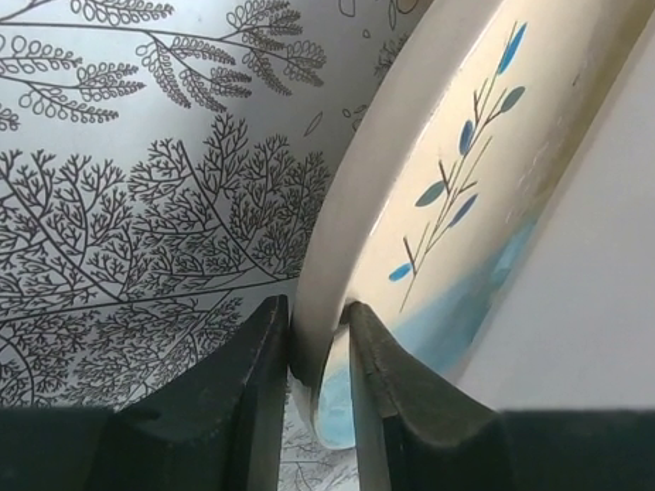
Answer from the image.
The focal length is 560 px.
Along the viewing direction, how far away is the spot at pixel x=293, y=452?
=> 10.3 in
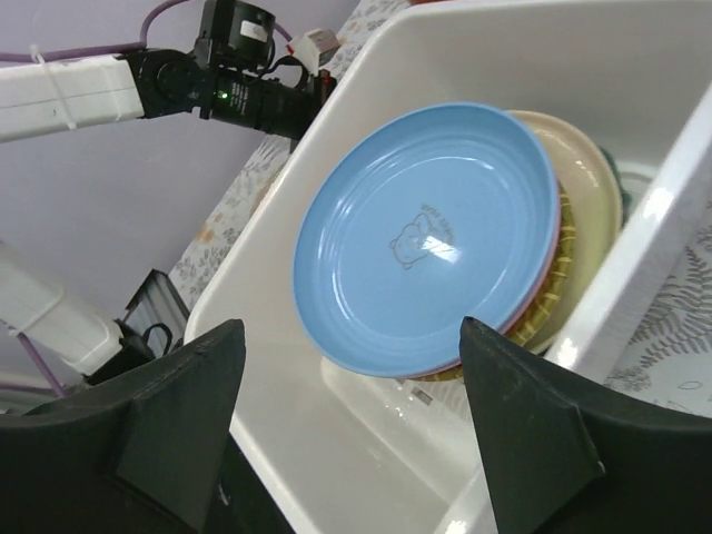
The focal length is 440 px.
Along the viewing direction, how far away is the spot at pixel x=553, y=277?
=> 9.6 in
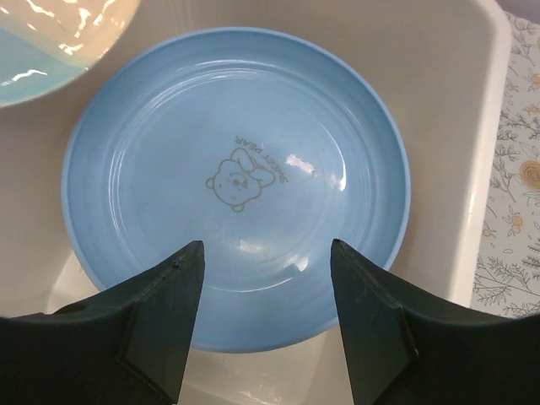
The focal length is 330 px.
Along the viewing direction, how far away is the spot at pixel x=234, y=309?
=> 7.2 in
